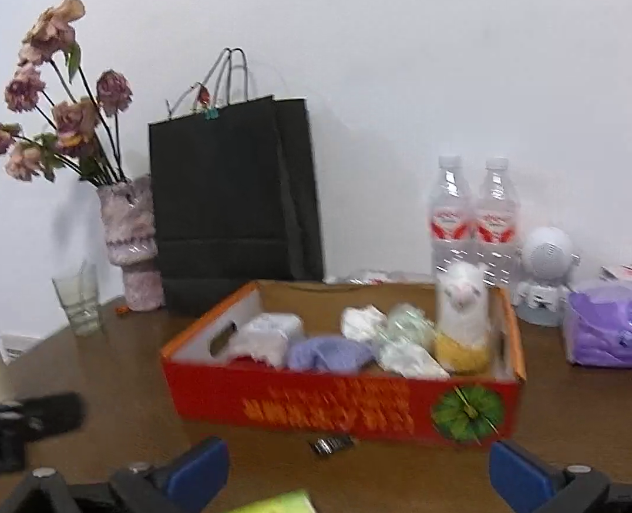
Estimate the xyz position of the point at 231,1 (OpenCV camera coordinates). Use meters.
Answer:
(-0.153, -0.445, 0.650)

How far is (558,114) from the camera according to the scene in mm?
523

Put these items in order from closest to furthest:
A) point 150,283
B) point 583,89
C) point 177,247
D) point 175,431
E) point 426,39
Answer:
point 175,431 < point 583,89 < point 426,39 < point 177,247 < point 150,283

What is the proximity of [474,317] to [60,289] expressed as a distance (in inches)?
25.19

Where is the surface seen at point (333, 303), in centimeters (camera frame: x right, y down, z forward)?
(2.2, 6.1, 55.8)

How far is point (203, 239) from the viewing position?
0.650 meters

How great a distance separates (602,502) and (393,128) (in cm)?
60.6

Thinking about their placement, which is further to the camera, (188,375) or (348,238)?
(348,238)

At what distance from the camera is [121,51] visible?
2.464 ft

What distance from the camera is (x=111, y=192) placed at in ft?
2.235

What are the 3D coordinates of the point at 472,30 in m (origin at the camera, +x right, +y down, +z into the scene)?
(0.208, -0.334, 0.536)

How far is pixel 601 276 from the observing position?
1.709 ft

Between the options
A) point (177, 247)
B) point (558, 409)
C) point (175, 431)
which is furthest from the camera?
point (177, 247)

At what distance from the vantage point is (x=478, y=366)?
415mm

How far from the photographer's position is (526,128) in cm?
54.6

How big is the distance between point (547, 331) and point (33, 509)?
576 millimetres

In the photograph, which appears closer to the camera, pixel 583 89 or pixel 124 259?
pixel 583 89

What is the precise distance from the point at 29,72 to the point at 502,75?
0.690 metres

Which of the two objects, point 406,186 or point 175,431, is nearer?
point 175,431

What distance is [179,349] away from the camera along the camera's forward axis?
1.355 feet

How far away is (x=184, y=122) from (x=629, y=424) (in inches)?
26.90

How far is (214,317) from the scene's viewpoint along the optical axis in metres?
0.482

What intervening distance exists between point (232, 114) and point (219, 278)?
0.243 meters
